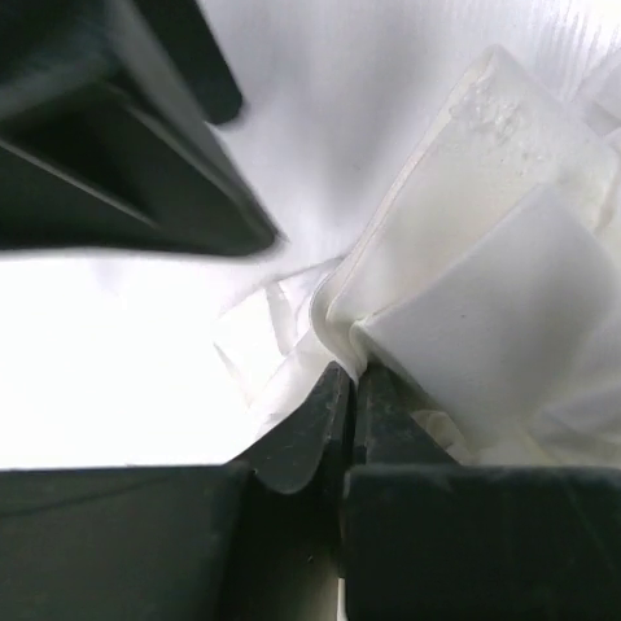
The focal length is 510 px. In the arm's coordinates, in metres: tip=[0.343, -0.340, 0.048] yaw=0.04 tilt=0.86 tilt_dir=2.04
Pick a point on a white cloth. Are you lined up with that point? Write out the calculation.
White cloth: pixel (337, 328)
Spot straight below the gripper: (397, 354)
Offset right in the picture ≈ -0.001 m
Offset up in the picture ≈ 0.014 m
Picture right, in the arm's axes = (cos(yaw), sin(yaw)) = (cos(0.04), sin(0.04)) = (0.999, 0.040)
Picture up, in the arm's axes = (-sin(yaw), cos(yaw)) = (-0.040, 0.999)
Move = offset right · picture right + offset up · picture up = -0.001 · (0.999, 0.040) + 0.014 · (-0.040, 0.999) = (-0.002, 0.014) m
New position = tip + move = (0.343, -0.340) + (-0.002, 0.014) = (0.341, -0.326) m
Distance to move = √((-0.002)² + 0.014²) = 0.014 m
Lined up (within 0.02 m)? 0.014 < 0.02, so yes
